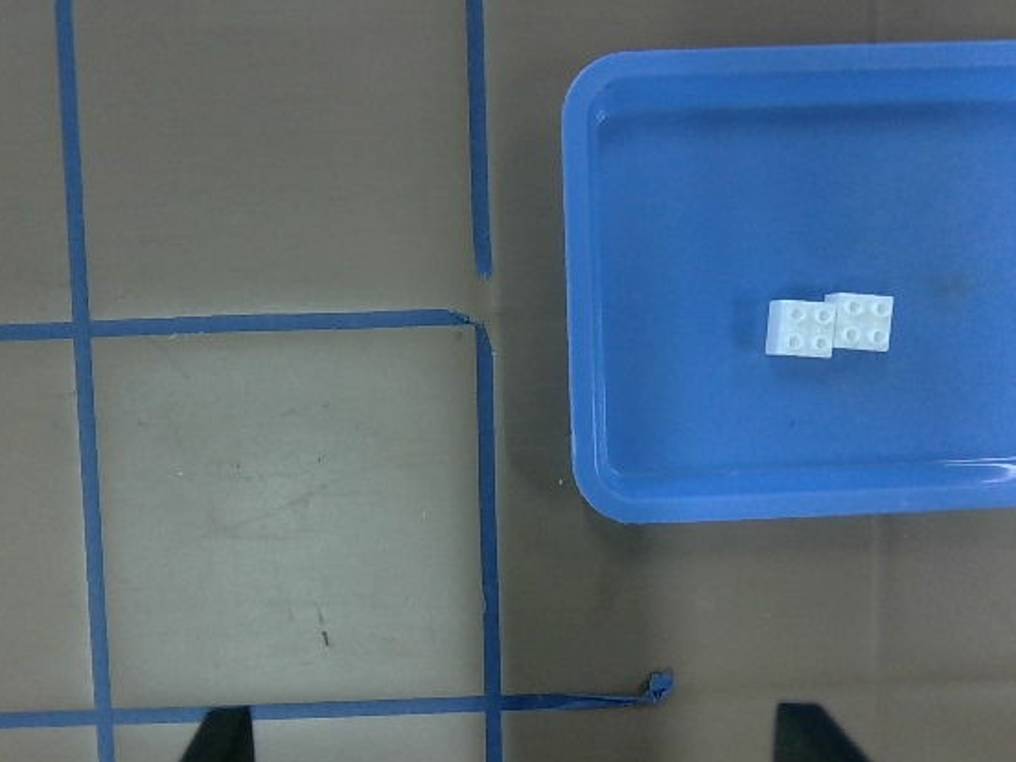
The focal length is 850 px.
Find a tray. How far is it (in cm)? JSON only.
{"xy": [687, 444], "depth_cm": 52.1}
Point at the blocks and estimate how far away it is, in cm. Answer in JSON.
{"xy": [829, 326], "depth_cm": 49.5}
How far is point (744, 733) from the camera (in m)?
0.534
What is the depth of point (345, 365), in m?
0.515
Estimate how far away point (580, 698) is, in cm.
53.1
